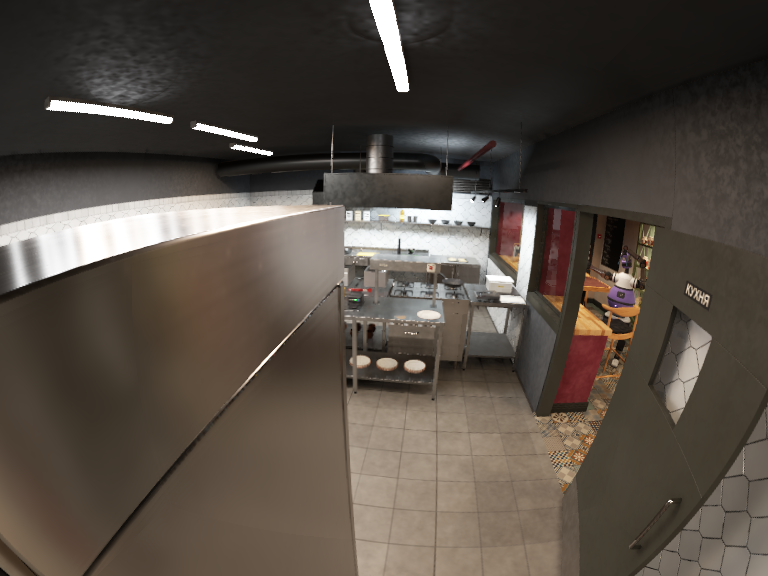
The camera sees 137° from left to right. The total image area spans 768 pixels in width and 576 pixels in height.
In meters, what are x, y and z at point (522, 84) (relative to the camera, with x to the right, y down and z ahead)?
(0.827, -1.216, 1.526)

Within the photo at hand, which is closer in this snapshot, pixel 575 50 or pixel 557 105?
pixel 575 50

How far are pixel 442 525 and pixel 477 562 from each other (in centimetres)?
37.7

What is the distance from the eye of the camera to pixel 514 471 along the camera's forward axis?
2166 mm

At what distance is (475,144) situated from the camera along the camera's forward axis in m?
3.881

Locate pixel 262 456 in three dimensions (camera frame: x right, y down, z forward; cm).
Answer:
(-15.5, 21.5, 35.1)

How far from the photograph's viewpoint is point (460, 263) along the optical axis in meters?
5.542

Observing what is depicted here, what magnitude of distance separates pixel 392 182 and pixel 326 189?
0.693 meters

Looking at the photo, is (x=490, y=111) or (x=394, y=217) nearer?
(x=490, y=111)

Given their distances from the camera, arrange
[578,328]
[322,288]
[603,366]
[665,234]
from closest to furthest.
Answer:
[322,288]
[665,234]
[578,328]
[603,366]

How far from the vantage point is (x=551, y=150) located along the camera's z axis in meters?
2.762

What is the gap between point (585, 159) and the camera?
6.775ft

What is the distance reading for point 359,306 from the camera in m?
3.227

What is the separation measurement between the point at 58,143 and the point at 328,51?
283.3 centimetres

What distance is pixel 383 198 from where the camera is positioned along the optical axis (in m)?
3.162

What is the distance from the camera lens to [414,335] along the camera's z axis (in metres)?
2.964

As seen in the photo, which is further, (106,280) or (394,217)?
(394,217)

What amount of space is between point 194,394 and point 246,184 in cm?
695.8

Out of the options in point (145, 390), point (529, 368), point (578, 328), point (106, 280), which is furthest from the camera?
point (529, 368)

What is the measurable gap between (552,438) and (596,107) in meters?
2.780

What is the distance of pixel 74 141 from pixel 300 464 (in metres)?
3.550

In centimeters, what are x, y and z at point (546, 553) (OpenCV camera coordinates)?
(105.7, 172.7, 138.8)

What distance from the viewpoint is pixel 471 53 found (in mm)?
1226
